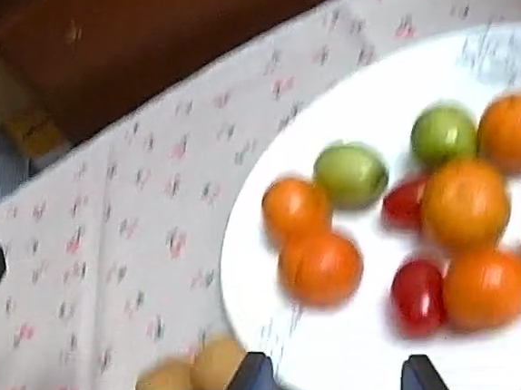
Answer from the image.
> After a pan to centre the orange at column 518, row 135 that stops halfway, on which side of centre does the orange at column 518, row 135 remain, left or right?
Right.
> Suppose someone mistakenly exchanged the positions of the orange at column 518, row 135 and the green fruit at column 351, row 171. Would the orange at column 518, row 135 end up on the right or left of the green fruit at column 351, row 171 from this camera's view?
Left.
